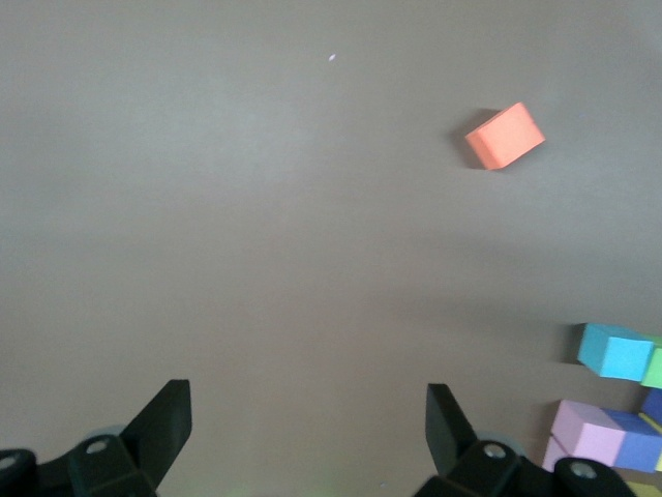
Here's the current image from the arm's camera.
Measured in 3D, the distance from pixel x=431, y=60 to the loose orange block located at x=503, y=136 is 15.1cm.
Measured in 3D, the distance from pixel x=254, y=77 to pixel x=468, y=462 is 58.4cm.
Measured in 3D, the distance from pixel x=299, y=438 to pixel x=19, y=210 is 58.2cm.
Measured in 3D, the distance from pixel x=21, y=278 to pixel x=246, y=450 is 46.9cm.
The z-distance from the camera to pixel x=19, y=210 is 62.9cm.
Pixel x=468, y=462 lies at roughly 10.3cm from the camera.
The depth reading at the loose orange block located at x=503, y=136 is 51.6cm.
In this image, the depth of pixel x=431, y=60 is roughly 56.1cm.
